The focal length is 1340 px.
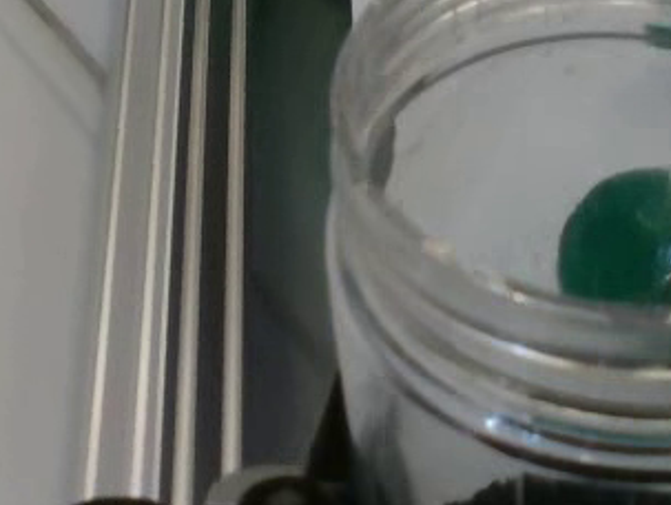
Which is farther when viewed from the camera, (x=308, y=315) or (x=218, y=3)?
(x=308, y=315)

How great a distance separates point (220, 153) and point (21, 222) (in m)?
0.107

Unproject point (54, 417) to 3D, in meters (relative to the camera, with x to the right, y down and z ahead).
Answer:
(-0.132, 0.077, 0.631)

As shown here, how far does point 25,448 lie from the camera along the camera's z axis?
612mm

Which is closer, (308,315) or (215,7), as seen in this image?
(215,7)

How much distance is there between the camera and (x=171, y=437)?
1.893ft

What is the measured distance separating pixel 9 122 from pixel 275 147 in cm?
23.3

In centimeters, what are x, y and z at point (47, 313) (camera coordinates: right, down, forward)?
(-14.2, 3.0, 66.0)

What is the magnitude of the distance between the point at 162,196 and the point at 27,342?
0.312 ft

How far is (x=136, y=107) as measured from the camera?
0.707 m

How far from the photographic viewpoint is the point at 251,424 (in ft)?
2.043

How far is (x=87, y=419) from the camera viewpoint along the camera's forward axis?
0.604 meters

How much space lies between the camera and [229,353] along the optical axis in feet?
2.044

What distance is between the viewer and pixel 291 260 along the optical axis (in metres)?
0.862

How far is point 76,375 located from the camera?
642 millimetres
